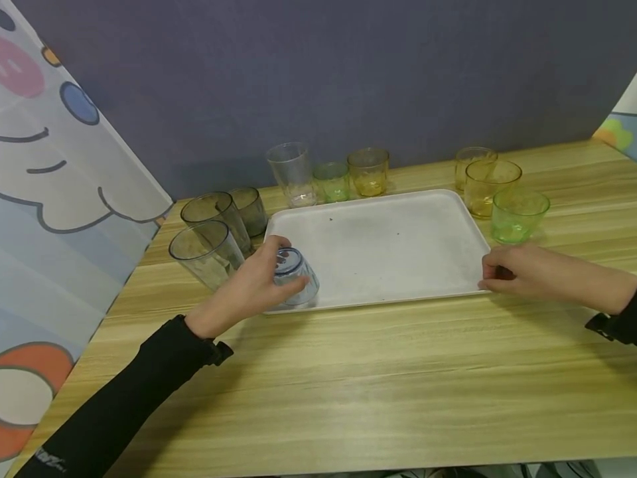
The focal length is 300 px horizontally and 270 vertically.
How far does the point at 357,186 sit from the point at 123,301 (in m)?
0.50

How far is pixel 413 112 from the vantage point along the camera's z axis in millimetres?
585

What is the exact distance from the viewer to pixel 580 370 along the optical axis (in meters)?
0.32

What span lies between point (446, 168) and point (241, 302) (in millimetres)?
545

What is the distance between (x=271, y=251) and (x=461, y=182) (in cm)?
40.9

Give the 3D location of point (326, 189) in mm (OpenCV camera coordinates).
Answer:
(17, -113, 620)

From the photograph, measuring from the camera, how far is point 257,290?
0.37m

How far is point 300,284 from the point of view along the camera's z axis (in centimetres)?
40.6

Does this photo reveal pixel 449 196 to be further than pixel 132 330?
Yes

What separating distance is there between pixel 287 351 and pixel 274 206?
37.0 centimetres

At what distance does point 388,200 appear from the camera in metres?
0.60

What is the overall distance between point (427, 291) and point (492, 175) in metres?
0.28

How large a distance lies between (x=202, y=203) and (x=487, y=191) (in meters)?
0.49

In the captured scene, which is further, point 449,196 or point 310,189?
point 310,189

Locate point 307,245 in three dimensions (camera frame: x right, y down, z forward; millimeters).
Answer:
(-20, 14, 554)

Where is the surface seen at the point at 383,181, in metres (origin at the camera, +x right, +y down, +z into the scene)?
(0.130, -0.129, 0.592)

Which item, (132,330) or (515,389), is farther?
(132,330)

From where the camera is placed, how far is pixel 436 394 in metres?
0.33

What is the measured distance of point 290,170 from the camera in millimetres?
602

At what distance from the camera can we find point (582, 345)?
334mm

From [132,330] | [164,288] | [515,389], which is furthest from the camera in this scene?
[164,288]

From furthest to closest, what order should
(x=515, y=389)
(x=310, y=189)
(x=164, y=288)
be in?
(x=310, y=189)
(x=164, y=288)
(x=515, y=389)

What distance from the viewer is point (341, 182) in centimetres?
60.9
